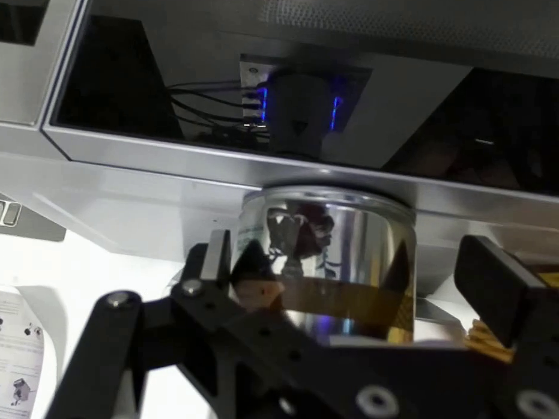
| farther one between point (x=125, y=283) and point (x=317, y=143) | point (x=125, y=283) |
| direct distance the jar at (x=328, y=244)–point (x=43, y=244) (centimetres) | 39.1 |
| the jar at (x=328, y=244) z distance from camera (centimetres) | 14.3 |
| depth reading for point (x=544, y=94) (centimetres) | 15.1 |
